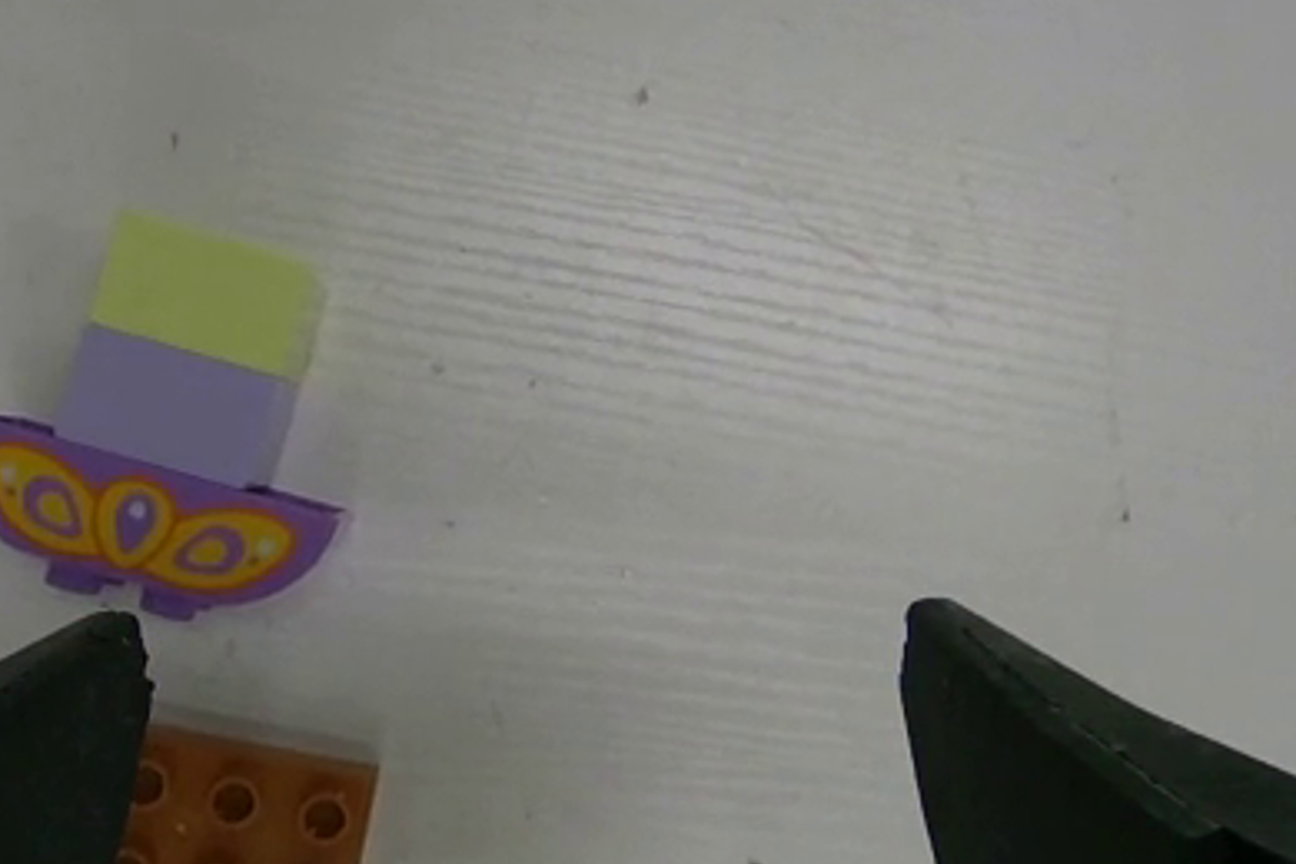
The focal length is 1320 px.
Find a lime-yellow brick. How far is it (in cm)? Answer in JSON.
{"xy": [217, 297], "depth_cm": 21.1}
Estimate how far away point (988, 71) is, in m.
0.25
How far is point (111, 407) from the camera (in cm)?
20.9
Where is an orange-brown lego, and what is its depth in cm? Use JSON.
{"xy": [247, 835], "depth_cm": 23.1}
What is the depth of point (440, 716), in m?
0.24
